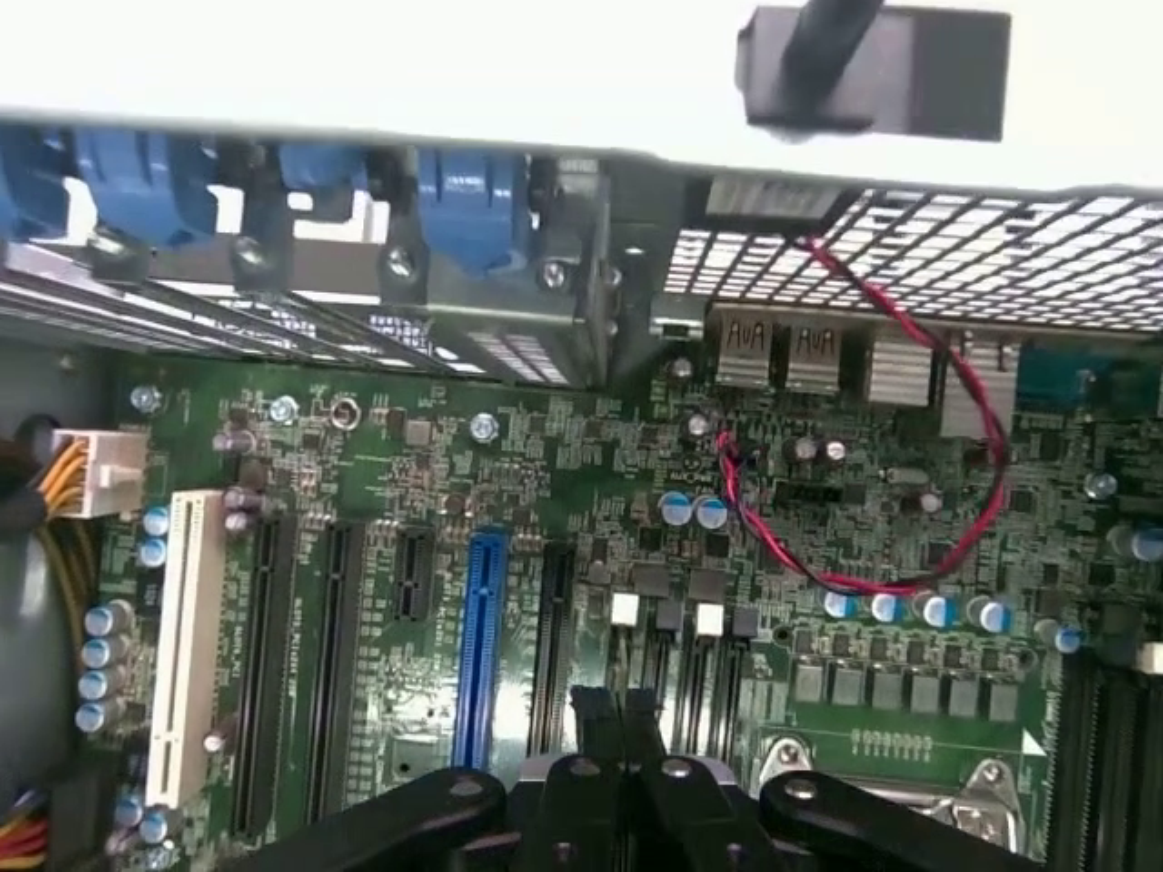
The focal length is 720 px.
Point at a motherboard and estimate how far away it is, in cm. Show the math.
Position in the image: (446, 553)
Edges: (135, 612), (1071, 626)
Apparent span = √((1071 − 135)² + (626 − 612)²) = 936 px
Actual span ≈ 26.3 cm
Depth = focal length × actual span / apparent span = 720 × 26.3 / 936 = 20.2 cm
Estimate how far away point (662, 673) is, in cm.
20.1
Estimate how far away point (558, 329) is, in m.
0.099
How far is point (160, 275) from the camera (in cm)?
9.9
